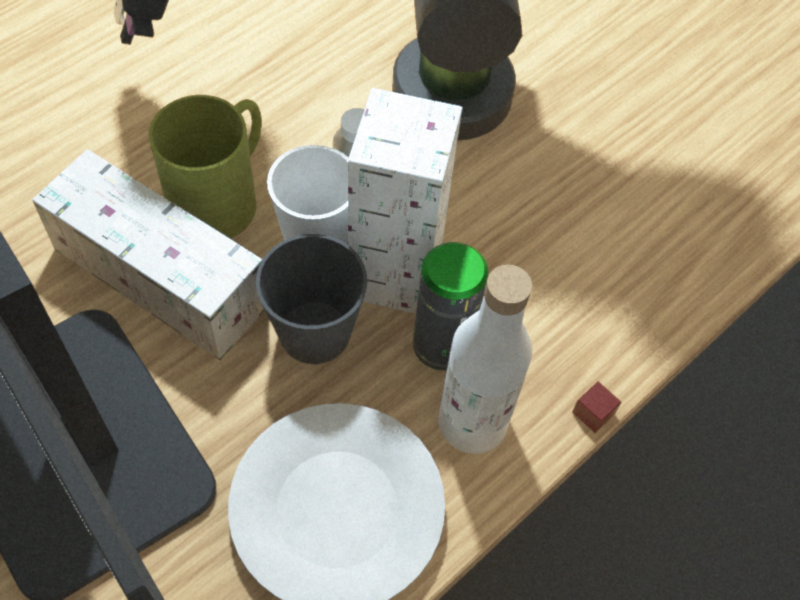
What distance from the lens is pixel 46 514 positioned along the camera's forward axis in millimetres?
818

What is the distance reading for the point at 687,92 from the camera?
3.554 feet

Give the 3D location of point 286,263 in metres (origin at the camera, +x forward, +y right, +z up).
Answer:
(0.878, -0.097, 0.031)

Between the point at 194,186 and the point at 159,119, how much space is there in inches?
2.73

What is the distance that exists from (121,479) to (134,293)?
168mm

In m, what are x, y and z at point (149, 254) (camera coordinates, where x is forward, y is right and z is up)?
(0.861, -0.210, 0.038)

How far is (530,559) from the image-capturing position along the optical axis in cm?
158.9

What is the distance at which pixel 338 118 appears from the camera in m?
1.045

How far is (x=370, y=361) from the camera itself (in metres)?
0.909

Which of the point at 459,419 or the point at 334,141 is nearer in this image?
the point at 459,419

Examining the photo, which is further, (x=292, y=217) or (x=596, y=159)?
(x=596, y=159)

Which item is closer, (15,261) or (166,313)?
(15,261)

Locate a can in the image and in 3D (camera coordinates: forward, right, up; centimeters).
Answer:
(447,299), at (79.6, 3.7, 0.0)

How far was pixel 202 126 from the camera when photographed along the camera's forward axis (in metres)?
0.941

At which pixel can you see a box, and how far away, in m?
(152,252), 0.862 m

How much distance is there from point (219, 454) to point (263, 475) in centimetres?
4.6

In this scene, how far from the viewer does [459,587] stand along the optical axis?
1563 millimetres

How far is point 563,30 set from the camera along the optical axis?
112.0 cm

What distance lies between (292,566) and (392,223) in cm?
28.2
